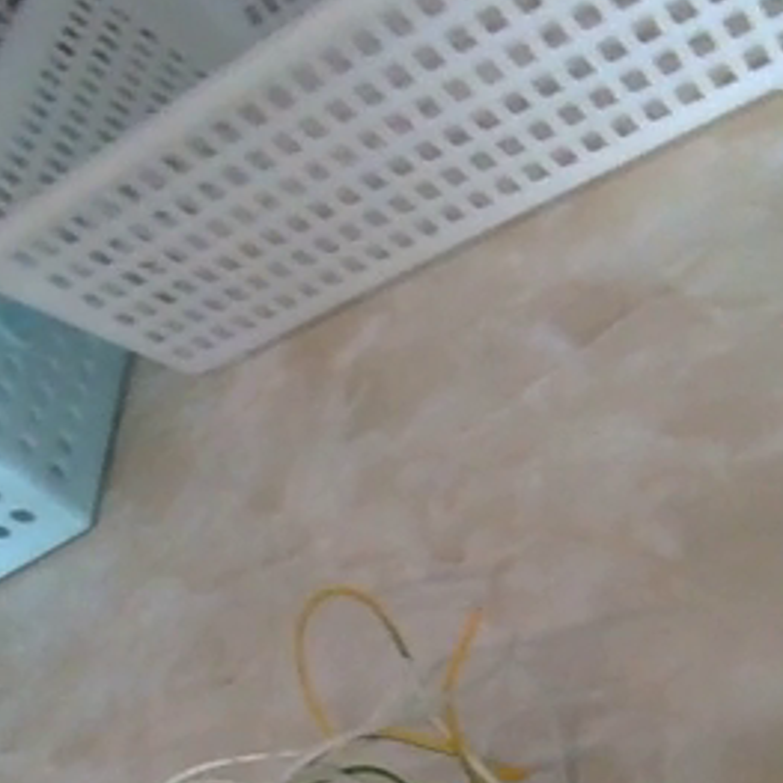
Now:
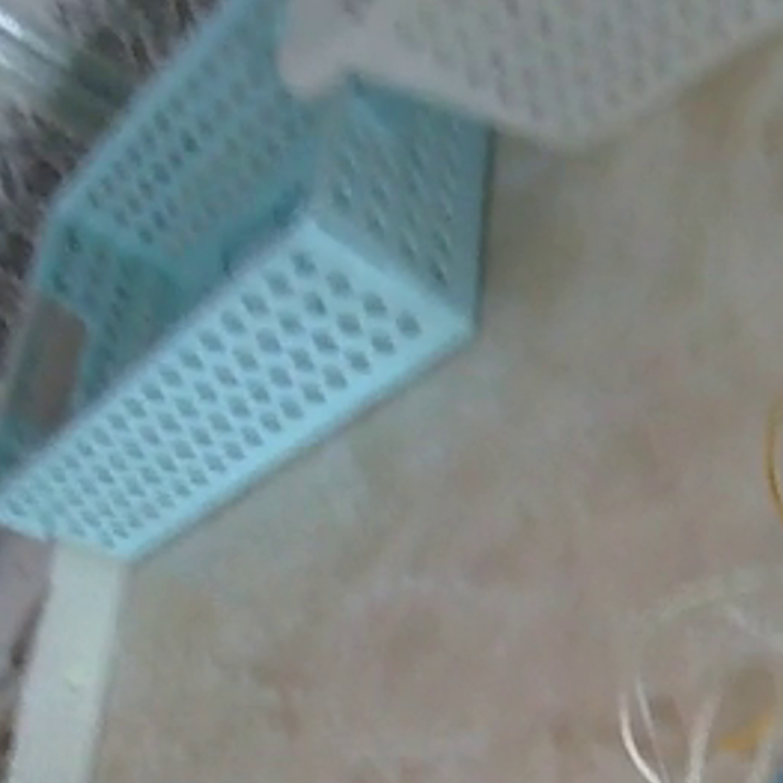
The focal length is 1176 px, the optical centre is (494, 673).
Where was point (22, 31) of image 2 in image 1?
out of view
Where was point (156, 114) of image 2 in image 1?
out of view
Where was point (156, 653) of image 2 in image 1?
out of view
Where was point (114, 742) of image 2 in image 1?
out of view
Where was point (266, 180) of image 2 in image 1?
out of view
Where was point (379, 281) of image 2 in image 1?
out of view
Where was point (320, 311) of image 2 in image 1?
out of view
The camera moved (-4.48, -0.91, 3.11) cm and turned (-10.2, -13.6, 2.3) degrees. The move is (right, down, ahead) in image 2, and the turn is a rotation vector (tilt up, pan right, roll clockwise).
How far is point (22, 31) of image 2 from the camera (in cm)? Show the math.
In image 1: out of view, so can't triangulate
Estimated depth ≈ 75.2 cm
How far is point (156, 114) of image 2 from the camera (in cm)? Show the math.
In image 1: out of view, so can't triangulate
Estimated depth ≈ 58.8 cm
